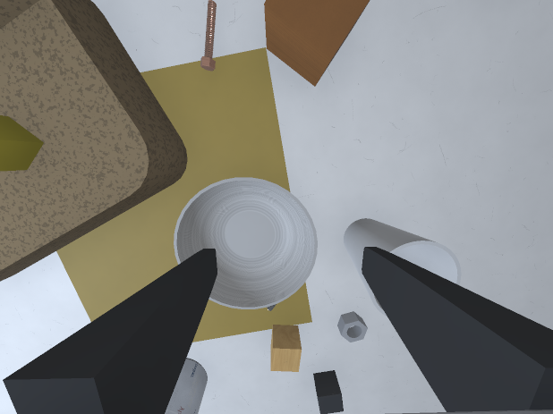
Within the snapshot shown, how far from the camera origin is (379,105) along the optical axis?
0.714ft

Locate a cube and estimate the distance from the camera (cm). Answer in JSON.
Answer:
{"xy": [310, 27], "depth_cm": 14.7}

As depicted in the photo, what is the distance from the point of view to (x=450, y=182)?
24.0 centimetres

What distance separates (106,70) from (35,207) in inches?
7.97

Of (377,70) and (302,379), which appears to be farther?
(302,379)

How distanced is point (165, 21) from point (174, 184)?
16.1cm

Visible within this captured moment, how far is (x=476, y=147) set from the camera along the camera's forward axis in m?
0.230

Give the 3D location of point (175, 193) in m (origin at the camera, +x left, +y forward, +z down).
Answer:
(0.118, 0.236, -0.016)

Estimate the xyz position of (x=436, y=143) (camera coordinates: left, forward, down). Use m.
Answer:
(-0.184, 0.229, -0.073)

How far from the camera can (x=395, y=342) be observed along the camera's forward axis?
296 millimetres

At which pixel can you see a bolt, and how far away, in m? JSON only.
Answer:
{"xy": [210, 35], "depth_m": 0.191}

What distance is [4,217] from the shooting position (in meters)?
0.236

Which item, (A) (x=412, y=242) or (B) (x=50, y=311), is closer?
(A) (x=412, y=242)

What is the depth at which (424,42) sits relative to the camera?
204 mm

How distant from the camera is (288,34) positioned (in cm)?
15.8

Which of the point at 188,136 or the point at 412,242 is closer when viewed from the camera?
the point at 412,242

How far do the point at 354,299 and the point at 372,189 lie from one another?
154mm

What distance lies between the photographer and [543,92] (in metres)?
0.217

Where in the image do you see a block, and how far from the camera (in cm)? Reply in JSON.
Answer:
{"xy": [328, 392], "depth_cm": 27.9}

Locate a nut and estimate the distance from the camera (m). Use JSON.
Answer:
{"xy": [354, 330], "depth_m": 0.282}

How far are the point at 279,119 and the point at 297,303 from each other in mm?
237

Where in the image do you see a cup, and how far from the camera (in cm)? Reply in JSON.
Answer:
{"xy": [395, 241], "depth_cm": 16.3}

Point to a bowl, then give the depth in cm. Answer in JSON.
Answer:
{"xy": [250, 240], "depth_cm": 24.7}
